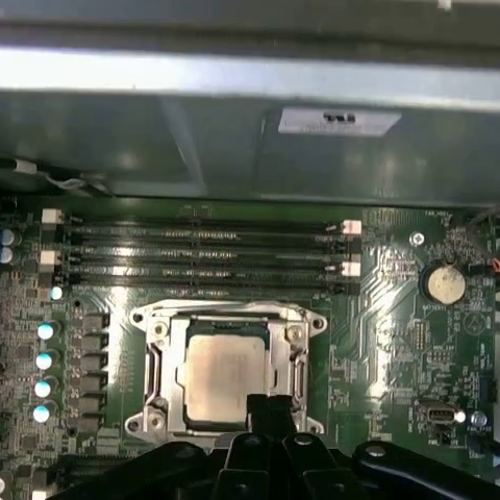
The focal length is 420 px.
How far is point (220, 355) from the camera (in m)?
0.21
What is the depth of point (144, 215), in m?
0.22
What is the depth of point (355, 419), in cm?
21.5
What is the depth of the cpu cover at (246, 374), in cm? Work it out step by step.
Actual span ≈ 8.3 cm
Endpoints: (144, 370), (307, 377)
Span in pixels = √((307 - 144)² + (377 - 370)²) = 163 px
Depth = focal length · actual span / span in pixels = 420 · 8.3 / 163 = 21.4 cm
